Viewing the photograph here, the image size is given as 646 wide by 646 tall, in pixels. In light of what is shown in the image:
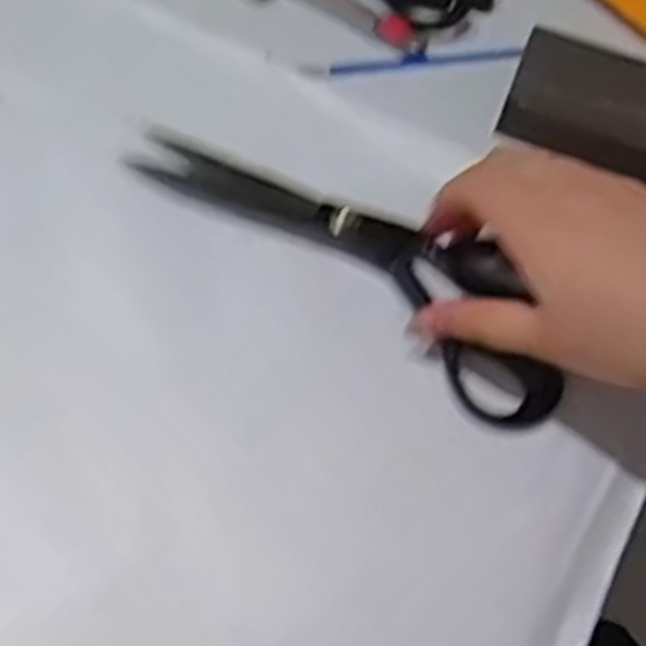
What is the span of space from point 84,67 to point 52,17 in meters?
0.044

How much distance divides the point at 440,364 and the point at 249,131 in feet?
0.537

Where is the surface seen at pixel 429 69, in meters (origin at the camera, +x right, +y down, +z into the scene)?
(0.061, -0.146, 0.569)

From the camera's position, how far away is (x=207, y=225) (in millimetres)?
482

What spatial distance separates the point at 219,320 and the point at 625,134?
23.9 centimetres

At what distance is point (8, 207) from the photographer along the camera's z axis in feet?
1.583

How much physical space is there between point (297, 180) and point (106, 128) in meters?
0.104

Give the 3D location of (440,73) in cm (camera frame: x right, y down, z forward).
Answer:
(6.7, -14.3, 56.8)

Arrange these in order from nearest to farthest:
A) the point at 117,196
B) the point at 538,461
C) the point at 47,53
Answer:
the point at 538,461 < the point at 117,196 < the point at 47,53

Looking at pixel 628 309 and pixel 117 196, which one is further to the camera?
pixel 117 196

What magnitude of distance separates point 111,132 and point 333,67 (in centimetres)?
13.6

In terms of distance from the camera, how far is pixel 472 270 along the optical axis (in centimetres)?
48.7

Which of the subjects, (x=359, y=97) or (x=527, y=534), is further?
(x=359, y=97)

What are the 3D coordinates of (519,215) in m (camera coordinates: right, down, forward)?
(0.082, -0.045, 0.419)

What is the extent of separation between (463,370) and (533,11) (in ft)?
0.851

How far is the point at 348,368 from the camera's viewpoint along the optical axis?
0.446m

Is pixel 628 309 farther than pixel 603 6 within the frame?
No

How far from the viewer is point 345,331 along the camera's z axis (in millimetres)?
456

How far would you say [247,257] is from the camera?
18.59 inches

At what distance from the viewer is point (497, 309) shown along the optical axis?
42.9cm

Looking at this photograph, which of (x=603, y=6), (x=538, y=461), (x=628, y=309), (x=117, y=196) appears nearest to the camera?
(x=628, y=309)

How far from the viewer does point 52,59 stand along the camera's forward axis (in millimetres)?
534

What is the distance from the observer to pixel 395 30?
0.575 m
